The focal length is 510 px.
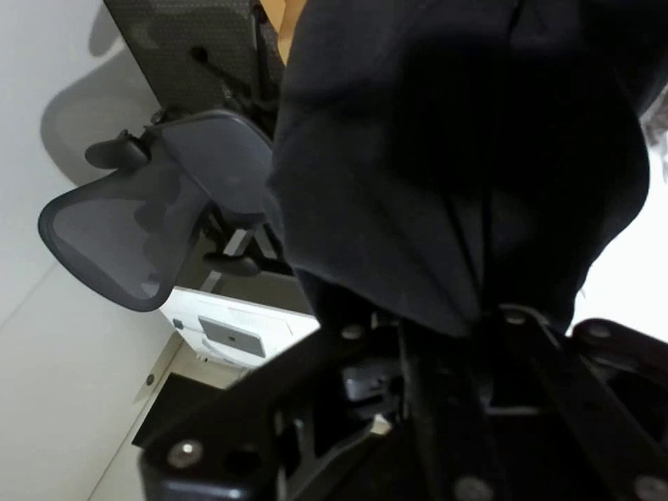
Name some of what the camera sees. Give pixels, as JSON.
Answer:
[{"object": "mesh office chair", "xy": [124, 223]}]

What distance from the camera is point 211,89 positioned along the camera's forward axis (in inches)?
88.00

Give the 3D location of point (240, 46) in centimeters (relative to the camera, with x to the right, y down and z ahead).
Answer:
(-36.5, -79.9, 201.1)

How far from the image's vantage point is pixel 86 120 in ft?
6.750

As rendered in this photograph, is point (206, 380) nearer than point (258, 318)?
No

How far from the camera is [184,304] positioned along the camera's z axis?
7.414 feet

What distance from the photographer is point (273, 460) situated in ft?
0.284

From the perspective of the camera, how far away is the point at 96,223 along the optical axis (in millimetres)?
1675

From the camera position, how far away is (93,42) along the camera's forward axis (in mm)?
2048

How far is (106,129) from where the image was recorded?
2.148 meters

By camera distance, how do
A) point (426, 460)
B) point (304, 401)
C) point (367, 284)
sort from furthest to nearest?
point (367, 284), point (304, 401), point (426, 460)

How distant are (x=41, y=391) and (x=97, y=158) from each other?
1009 millimetres

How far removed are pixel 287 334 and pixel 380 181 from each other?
1985mm

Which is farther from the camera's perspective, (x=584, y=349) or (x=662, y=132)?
(x=662, y=132)

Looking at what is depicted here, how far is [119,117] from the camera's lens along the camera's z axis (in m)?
2.208

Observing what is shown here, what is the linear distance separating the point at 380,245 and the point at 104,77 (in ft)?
7.569

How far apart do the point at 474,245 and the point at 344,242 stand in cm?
3.5

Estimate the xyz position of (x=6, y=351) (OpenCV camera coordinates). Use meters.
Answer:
(-1.171, 0.360, 1.869)
